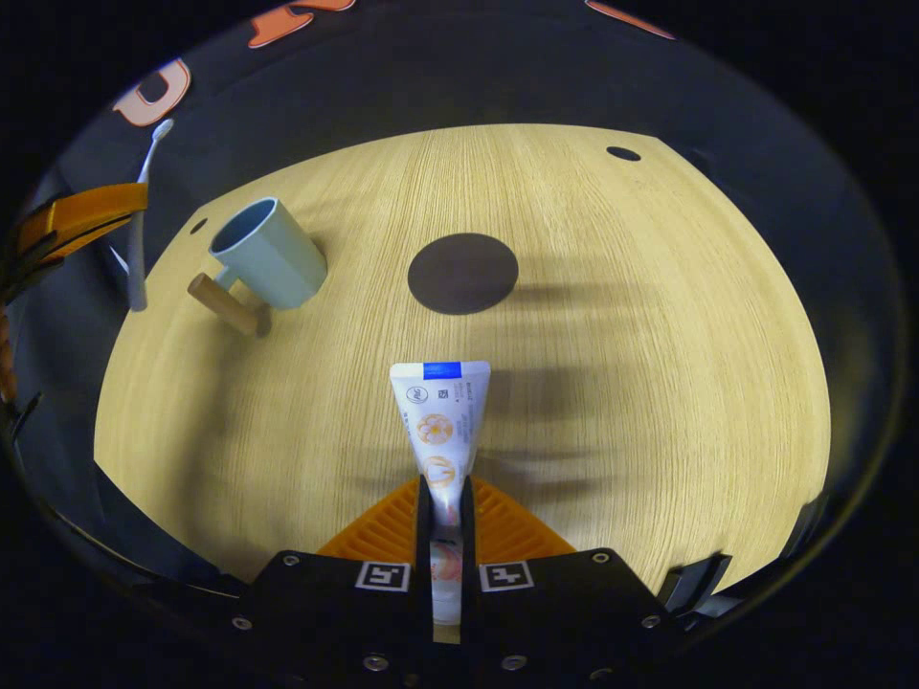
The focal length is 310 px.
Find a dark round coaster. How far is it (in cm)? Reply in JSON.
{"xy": [465, 266], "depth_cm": 22.2}
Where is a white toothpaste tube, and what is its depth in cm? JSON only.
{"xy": [440, 388], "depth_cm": 12.1}
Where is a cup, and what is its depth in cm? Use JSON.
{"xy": [270, 256], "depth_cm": 18.8}
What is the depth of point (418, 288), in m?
0.220
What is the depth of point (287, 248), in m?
0.197
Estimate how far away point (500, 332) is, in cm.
19.5
